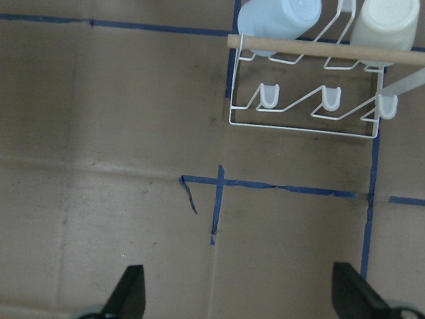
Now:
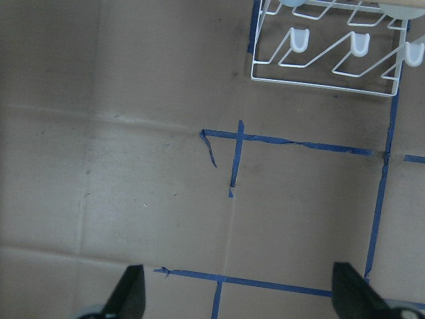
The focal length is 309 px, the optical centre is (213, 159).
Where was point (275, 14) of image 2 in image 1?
[251, 60]
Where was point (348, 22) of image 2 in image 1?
[325, 66]
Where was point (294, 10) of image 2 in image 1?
[270, 57]
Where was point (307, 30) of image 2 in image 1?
[276, 86]
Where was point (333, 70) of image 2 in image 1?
[312, 114]
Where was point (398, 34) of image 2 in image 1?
[375, 76]
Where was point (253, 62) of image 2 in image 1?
[230, 107]
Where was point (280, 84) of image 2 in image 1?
[259, 128]
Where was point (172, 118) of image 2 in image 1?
[151, 165]
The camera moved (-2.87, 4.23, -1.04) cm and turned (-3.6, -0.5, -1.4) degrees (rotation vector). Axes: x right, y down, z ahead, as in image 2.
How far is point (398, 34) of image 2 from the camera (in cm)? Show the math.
Match in image 1: (375, 76)
Lens distortion: small
Without the rotation = (375, 76) rotated by (3.6, 0.5, 1.4) degrees = (384, 59)
Shift in y = 59 - 34 = 25 px
Pixels from centre = 59 - 159 = -100 px
Depth = (focal length * move down - pixels from centre * move ahead) / shift = (309 * 4.23 - (-100) * (-1.04)) / 25 = (1307.07 - 104) / 25 = 1203.07 / 25 = 48.1 cm
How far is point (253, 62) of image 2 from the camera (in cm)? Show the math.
Match in image 1: (230, 107)
Lens distortion: small
Without the rotation = (230, 107) rotated by (3.6, 0.5, 1.4) degrees = (234, 87)
Shift in y = 87 - 62 = 25 px
Pixels from centre = 87 - 159 = -72 px
Depth = (focal length * move down - pixels from centre * move ahead) / shift = (309 * 4.23 - (-72) * (-1.04)) / 25 = (1307.07 - 74.88) / 25 = 1232.19 / 25 = 49.3 cm
